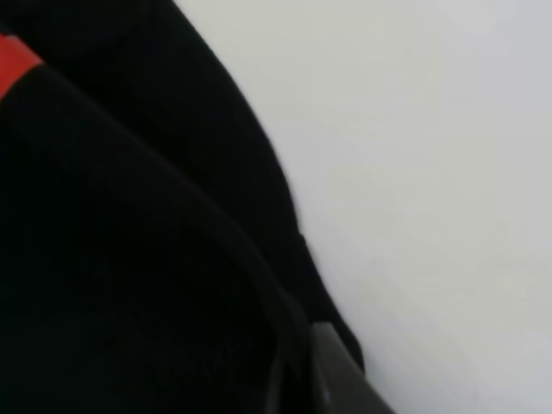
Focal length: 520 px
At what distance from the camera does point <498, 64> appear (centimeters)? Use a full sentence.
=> The image puts point <498, 64> at a depth of 21.5 centimetres.
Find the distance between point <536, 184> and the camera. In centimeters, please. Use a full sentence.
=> Point <536, 184> sits 21.8 centimetres from the camera.
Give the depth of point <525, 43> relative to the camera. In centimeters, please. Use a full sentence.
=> The range from the camera to point <525, 43> is 21.8 centimetres.
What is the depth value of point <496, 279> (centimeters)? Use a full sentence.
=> Relative to the camera, point <496, 279> sits at a depth of 21.5 centimetres.
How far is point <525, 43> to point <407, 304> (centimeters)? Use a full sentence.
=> Going straight from point <525, 43> to point <407, 304> covers 11.9 centimetres.
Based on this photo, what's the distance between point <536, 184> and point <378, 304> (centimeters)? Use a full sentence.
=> The 3D distance between point <536, 184> and point <378, 304> comes to 8.4 centimetres.
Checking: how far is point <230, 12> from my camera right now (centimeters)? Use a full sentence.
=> The camera sees point <230, 12> at a depth of 19.5 centimetres.
